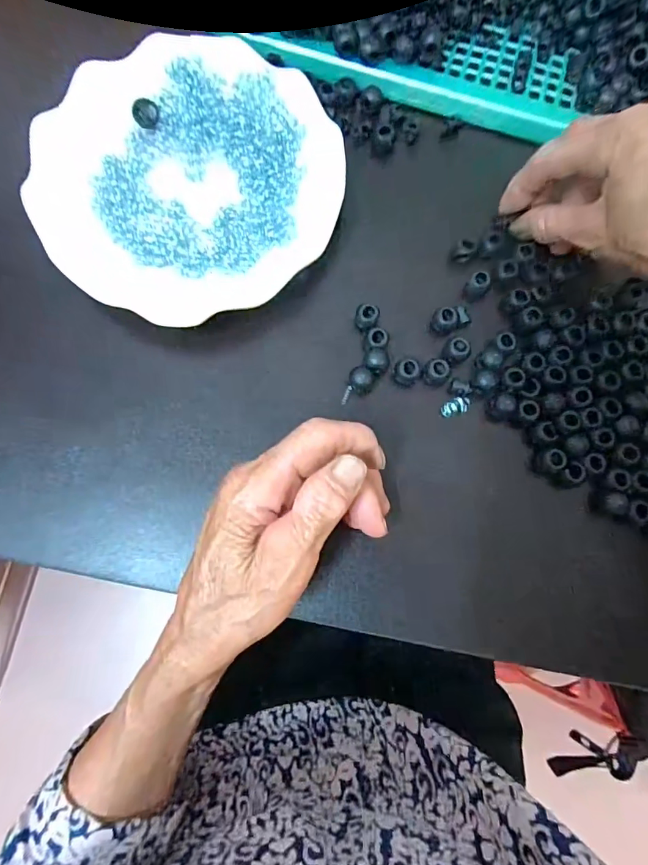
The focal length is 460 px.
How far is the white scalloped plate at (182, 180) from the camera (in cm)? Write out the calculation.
Edge pixels: (22, 182), (346, 182)
Actual span ≈ 20.1 cm
Span in pixels = 346 − 22 = 324 px
Depth = focal length × actual span ÷ span in pixels = 460 × 20.1 ÷ 324 = 28.5 cm
